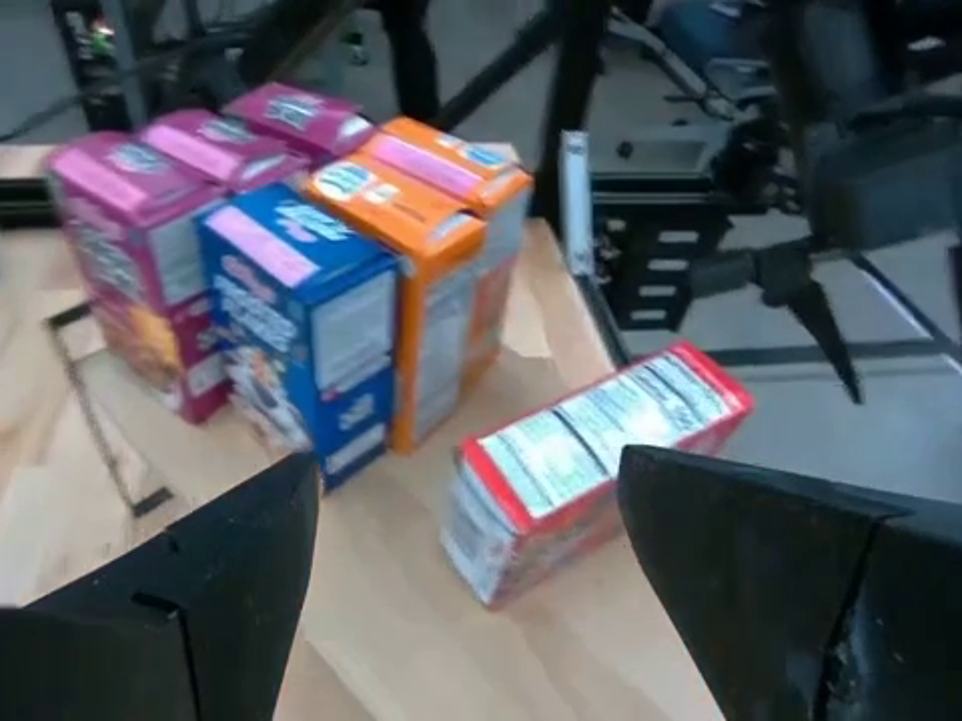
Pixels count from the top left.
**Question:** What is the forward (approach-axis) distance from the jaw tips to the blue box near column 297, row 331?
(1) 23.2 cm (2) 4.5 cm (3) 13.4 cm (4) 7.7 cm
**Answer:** (3) 13.4 cm

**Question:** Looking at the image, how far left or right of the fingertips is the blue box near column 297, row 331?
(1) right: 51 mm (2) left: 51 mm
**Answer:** (2) left: 51 mm

